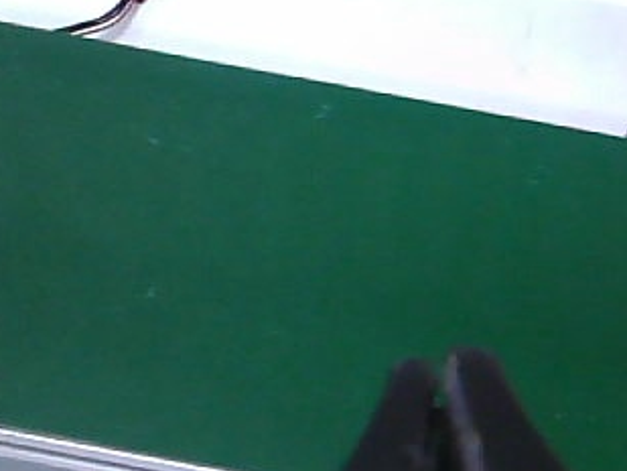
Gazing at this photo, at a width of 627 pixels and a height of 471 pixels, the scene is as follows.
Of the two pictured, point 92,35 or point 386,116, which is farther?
point 92,35

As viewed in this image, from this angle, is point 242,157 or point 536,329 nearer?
point 536,329

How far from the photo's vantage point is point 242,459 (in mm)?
294

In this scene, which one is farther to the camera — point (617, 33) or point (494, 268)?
point (617, 33)

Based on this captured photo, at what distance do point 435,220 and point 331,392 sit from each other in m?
0.070

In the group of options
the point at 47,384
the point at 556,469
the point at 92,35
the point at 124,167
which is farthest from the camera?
the point at 92,35

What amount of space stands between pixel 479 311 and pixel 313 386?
2.28 inches

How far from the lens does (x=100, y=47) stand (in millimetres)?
378

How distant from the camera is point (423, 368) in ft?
0.351

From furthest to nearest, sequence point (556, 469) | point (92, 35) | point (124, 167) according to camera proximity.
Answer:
point (92, 35)
point (124, 167)
point (556, 469)

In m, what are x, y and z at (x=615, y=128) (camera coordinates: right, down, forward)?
(0.139, -0.049, 0.447)

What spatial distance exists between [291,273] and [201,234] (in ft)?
0.108

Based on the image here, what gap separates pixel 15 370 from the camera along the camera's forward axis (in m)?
0.310

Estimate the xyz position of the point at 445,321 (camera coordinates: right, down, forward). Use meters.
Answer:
(0.042, 0.027, 0.316)

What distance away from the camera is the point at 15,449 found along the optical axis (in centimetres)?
30.5

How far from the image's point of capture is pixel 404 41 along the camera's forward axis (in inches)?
18.84

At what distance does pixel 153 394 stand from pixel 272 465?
0.042m

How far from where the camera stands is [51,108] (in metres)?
0.363

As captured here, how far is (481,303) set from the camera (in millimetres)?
319

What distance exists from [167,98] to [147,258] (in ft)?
0.218

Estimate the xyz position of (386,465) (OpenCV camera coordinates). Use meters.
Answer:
(0.006, 0.020, 0.088)

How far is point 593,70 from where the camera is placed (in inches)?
18.41

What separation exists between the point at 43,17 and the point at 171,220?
19.7 centimetres
